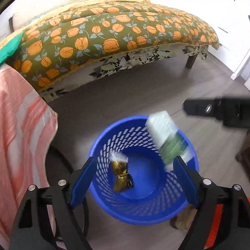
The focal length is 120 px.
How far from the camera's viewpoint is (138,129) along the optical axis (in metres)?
0.317

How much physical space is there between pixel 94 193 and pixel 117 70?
49.4 cm

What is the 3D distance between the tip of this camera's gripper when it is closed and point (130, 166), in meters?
0.332

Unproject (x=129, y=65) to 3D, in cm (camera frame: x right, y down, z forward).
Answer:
(1.8, -28.5, 51.1)

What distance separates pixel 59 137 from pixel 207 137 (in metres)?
0.776

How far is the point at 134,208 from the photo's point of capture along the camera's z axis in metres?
0.263

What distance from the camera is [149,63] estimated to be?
0.813 meters

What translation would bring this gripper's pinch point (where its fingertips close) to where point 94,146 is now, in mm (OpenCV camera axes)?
(-76, 5, 116)

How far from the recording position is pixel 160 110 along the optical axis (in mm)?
602

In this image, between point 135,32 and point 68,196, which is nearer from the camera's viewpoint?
point 68,196

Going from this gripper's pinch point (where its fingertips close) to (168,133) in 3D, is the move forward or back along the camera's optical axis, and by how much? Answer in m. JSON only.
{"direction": "forward", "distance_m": 0.089}

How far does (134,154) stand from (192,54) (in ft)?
2.601

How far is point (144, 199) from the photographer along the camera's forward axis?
36.4cm

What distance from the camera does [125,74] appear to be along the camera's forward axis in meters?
0.729

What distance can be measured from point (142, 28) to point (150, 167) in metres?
0.516

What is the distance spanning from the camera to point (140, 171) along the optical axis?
0.427 meters

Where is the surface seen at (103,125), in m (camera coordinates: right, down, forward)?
(-0.100, 0.004, 0.552)

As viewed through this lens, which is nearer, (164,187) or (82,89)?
(164,187)

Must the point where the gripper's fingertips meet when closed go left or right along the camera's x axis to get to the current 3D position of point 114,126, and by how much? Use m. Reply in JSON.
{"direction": "left", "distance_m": 0.034}

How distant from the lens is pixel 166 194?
0.977 ft

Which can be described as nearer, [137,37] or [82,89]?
[137,37]

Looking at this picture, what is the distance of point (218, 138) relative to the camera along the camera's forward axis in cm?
53.0

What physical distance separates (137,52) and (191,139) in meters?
0.492

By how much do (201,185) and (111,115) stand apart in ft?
1.765

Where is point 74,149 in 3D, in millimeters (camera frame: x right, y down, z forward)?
(-230, 110, 494)

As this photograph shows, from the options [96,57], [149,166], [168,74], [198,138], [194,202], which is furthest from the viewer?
[168,74]

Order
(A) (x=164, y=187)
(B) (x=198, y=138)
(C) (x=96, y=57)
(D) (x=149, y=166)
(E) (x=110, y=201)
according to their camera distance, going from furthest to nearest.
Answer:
(B) (x=198, y=138)
(D) (x=149, y=166)
(A) (x=164, y=187)
(C) (x=96, y=57)
(E) (x=110, y=201)
